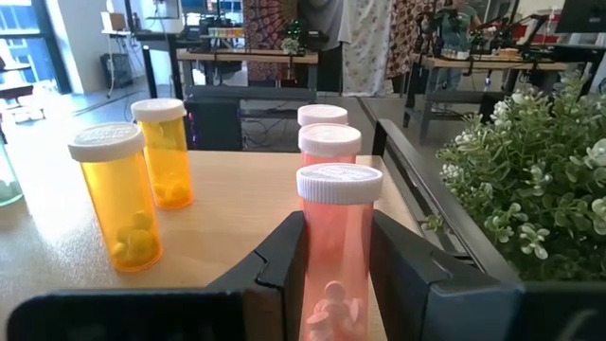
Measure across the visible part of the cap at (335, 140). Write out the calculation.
Actual span ~ 2.4 cm
Edges: (298, 140), (361, 140)
Span in the image = 361 - 298 = 63 px
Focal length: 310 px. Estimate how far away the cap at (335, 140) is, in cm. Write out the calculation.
Distance from the camera = focal length * actual span / span in the image = 310 * 2.4 / 63 = 11.8 cm
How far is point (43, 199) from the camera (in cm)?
19.7
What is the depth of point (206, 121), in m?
2.622
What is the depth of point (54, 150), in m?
0.272
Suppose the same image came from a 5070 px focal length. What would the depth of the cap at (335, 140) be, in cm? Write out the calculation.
Distance from the camera = focal length * actual span / span in the image = 5070 * 2.4 / 63 = 193.1 cm
